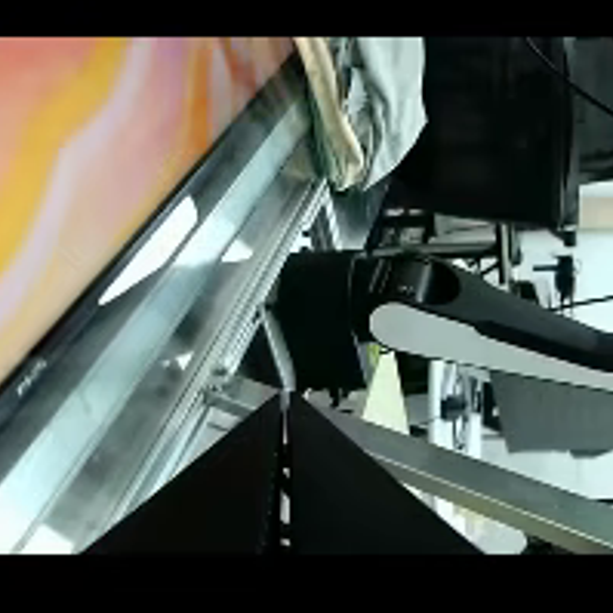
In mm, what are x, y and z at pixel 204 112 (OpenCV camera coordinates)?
(-88, -168, 635)

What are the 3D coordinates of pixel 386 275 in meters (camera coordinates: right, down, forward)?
(0.074, -0.029, 0.689)

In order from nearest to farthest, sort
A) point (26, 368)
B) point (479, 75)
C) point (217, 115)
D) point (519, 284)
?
point (26, 368) → point (217, 115) → point (479, 75) → point (519, 284)

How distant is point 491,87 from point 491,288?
0.960 meters

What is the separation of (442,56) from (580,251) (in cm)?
290.7

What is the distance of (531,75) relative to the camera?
146.0 centimetres

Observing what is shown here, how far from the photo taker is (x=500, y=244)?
9.371 ft

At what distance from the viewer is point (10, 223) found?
0.414m

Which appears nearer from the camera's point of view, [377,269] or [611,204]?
[377,269]

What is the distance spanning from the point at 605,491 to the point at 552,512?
291.9cm

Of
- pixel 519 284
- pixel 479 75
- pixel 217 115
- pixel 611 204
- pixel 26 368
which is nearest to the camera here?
pixel 26 368

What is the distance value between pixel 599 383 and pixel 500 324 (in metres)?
0.097

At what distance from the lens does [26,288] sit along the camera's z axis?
42.7cm

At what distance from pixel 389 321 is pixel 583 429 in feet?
4.122

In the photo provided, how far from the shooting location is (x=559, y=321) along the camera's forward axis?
66.0 centimetres

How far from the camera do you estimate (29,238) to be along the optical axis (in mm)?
429

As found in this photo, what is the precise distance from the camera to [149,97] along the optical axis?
0.551 metres

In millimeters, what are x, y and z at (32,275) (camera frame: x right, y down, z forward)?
(-162, -18, 432)

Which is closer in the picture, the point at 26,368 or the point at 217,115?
the point at 26,368

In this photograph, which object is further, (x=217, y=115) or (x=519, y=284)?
(x=519, y=284)

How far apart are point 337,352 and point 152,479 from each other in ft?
0.802

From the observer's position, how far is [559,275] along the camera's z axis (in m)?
3.000

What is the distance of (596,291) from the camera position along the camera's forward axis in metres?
3.921
